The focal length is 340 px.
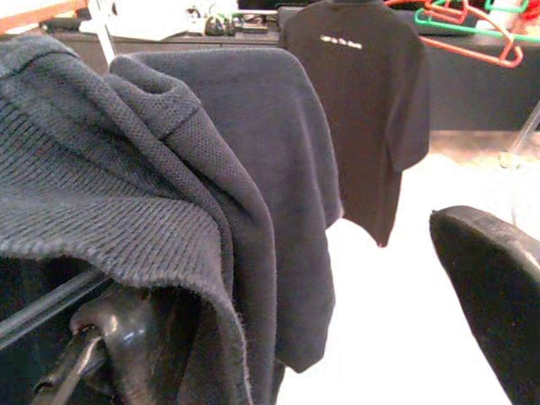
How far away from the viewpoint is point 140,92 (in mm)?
74

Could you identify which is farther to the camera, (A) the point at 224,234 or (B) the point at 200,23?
(B) the point at 200,23

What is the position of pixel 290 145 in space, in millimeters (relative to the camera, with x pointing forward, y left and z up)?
(143, -9, 24)

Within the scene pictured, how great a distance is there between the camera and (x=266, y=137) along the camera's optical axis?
0.140 meters

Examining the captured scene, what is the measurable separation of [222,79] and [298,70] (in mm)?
33

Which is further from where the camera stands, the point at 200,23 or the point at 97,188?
the point at 200,23

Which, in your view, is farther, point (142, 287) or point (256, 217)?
point (256, 217)

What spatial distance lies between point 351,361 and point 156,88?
2.911 feet

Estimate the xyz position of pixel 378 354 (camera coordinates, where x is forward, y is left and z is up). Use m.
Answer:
(0.844, -0.270, -0.380)

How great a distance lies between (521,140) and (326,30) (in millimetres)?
651

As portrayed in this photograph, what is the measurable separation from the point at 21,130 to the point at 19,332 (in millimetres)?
40

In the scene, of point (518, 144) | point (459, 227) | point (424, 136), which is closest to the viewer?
point (459, 227)

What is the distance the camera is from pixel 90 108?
0.239 ft

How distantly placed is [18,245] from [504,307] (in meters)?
0.092

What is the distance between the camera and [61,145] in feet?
0.224

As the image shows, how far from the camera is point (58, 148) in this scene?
6.8cm

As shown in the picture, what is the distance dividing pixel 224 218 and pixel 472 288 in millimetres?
61

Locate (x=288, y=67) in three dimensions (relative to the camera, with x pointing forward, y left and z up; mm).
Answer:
(135, -7, 54)

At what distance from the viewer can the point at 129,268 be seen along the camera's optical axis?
5.5cm

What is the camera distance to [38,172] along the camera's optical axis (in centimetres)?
6.7

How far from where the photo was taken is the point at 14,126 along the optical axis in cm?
6.9

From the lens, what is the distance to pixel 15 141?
0.067 m

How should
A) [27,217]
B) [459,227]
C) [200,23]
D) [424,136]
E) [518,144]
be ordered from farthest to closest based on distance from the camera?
[200,23], [518,144], [424,136], [459,227], [27,217]
